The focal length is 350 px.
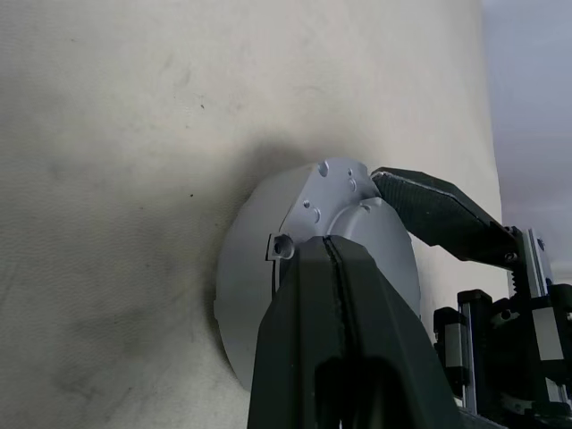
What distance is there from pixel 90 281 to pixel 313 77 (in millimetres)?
129

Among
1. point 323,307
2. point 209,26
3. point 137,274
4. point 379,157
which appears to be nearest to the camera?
point 323,307

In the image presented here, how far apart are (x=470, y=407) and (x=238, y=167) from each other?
0.12m

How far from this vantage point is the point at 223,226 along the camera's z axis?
11.3cm

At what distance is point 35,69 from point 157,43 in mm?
36

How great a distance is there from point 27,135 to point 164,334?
5.7cm

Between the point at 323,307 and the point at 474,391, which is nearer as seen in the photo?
the point at 323,307

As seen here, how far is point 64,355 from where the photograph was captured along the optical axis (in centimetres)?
7.7

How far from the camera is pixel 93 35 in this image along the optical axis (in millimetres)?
91

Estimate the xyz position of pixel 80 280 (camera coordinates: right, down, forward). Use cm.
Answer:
(-4.7, 1.5, 8.2)

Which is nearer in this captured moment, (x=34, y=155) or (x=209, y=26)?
(x=34, y=155)

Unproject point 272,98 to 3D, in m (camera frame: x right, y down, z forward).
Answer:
(-0.005, -0.046, 0.142)

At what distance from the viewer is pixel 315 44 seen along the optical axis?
0.564 ft

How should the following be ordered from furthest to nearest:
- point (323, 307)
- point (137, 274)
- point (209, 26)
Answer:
point (209, 26)
point (137, 274)
point (323, 307)

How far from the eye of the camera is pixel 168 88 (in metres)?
0.11

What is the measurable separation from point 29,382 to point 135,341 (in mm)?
22

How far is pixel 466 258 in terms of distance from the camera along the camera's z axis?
0.506 ft

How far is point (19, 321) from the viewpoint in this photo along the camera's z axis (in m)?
0.07

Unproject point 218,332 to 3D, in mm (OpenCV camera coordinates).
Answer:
(-20, 35, 106)

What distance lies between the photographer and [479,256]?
14.9 centimetres

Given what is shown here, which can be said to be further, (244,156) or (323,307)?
(244,156)

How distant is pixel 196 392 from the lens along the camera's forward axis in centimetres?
9.9
